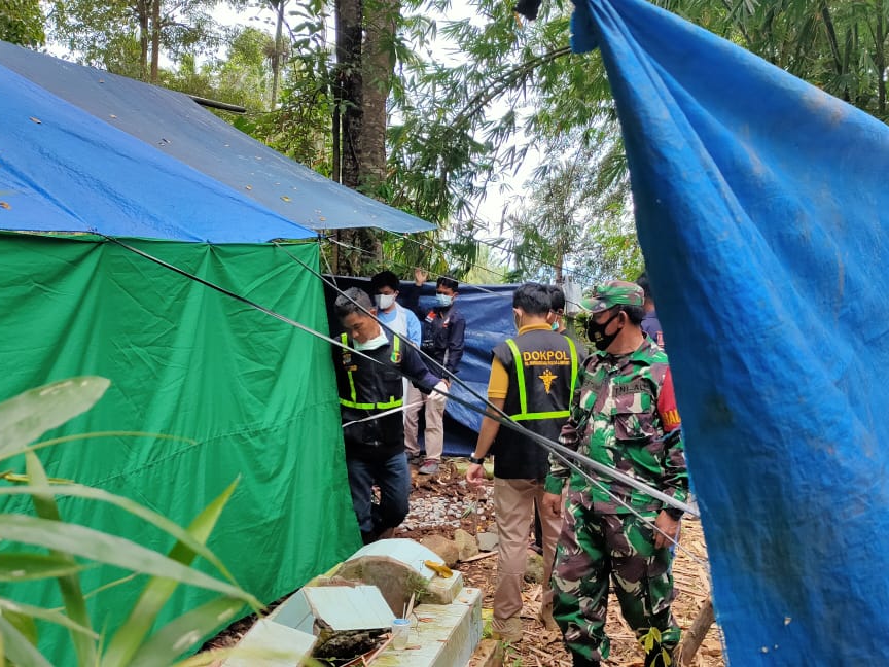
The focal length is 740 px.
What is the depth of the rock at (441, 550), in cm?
544.5
